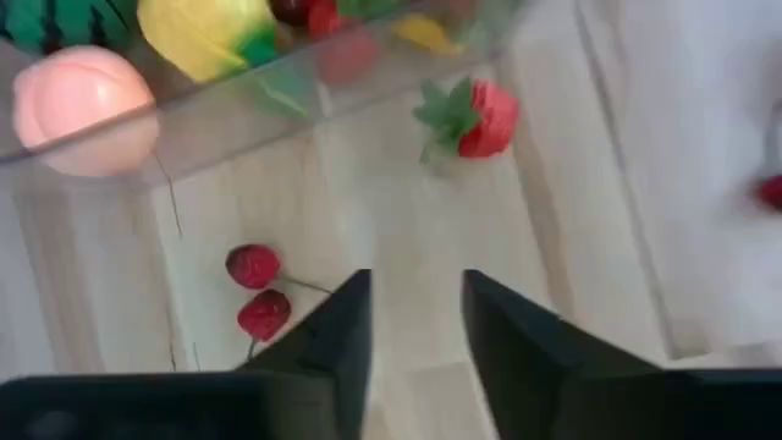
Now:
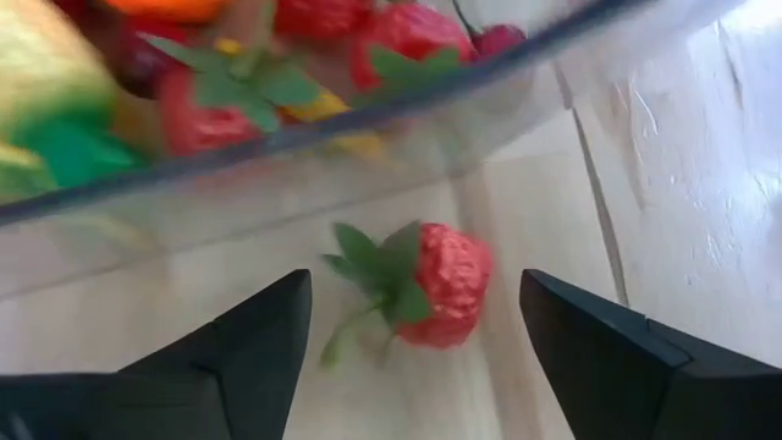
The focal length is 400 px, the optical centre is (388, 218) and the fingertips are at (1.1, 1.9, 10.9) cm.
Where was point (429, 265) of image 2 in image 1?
[478, 99]
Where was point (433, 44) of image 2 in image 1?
out of view
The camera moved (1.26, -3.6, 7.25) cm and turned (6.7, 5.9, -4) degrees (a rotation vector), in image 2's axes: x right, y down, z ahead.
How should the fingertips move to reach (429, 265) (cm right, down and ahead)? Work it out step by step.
In image 1: (478, 99)
Lens distortion: small
Without the rotation = (478, 99) rotated by (-6.7, -5.9, 4) degrees = (440, 155)
Shift in y = 155 - 265 = -110 px
Pixels from centre = 155 - 218 = -63 px
Depth = (focal length × move down - pixels from centre × move ahead) / shift = (400 × (-3.6) - (-63) × 7.25) / (-110) = (-1440 - (-456.75)) / (-110) = -983.25 / (-110) = 8.9 cm
Right of the camera = (x - centre x) × depth / focal length = (429 - 388) × 8.9 / 400 = 0.9 cm
Down from the camera = (y - centre y) × depth / focal length = (265 - 218) × 8.9 / 400 = 1.0 cm
From the fingertips = (right, down, depth) - fingertips = (0.9, 1.0, 8.9) - (1.1, 1.9, 10.9) = (-0.2, -0.9, -2.0) cm
If I closed now, would that point be between the fingertips? maybe
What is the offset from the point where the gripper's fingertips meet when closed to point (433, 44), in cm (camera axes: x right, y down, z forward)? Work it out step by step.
In image 1: out of view, so can't triangulate
Depth ≈ 9.8 cm
Right of the camera = (x - centre x) × depth / focal length = (433 - 388) × 9.8 / 400 = 1.1 cm
Down from the camera = (y - centre y) × depth / focal length = (44 - 218) × 9.8 / 400 = -4.3 cm
From the fingertips = (right, down, depth) - fingertips = (1.1, -4.3, 9.8) - (1.1, 1.9, 10.9) = (0.0, -6.2, -1.1) cm
If I closed now, would that point be between the fingertips? no
